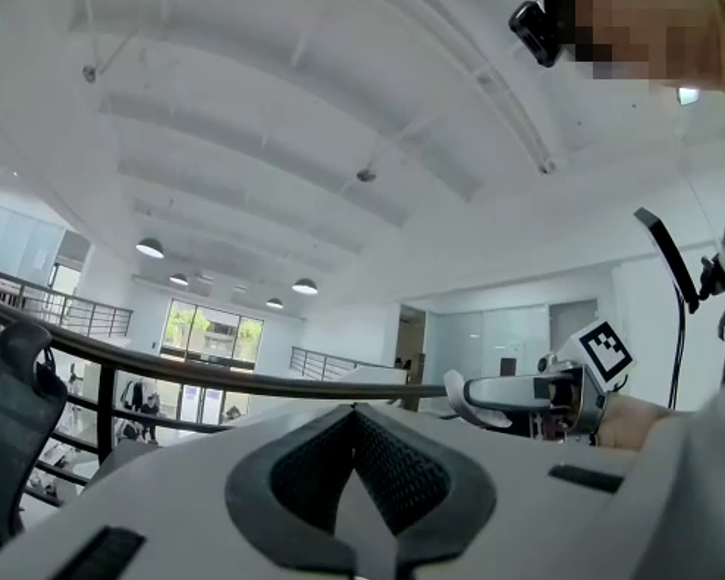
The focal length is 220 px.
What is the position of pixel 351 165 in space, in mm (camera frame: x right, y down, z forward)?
(-165, -1980, 3247)

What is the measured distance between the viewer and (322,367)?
5.998 m

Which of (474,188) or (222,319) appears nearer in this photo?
(474,188)

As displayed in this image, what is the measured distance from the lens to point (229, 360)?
675.2 centimetres

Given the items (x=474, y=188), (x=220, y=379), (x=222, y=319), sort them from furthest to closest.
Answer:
(x=222, y=319), (x=474, y=188), (x=220, y=379)

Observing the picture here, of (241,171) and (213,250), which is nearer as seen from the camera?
(241,171)

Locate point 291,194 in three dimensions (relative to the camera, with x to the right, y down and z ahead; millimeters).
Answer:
(-1391, -1889, 4058)

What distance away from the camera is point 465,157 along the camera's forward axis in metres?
2.648

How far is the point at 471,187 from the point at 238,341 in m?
7.912

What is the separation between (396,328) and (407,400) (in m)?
3.649

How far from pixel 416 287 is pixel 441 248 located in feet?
2.570

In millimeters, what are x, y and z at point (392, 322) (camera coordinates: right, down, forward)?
(663, 711, 4817)

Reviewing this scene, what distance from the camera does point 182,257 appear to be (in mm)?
6056

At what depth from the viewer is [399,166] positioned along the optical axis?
3095 mm

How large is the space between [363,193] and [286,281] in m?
4.852

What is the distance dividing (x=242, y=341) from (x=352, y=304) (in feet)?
14.697

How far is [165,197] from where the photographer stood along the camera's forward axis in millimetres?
3885

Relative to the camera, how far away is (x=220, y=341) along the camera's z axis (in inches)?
263.63

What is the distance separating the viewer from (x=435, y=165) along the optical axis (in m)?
2.788

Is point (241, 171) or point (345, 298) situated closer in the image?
point (241, 171)

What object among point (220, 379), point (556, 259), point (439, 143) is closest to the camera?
point (220, 379)

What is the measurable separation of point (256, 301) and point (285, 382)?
7.281 meters

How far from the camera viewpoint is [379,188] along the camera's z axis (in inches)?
144.36
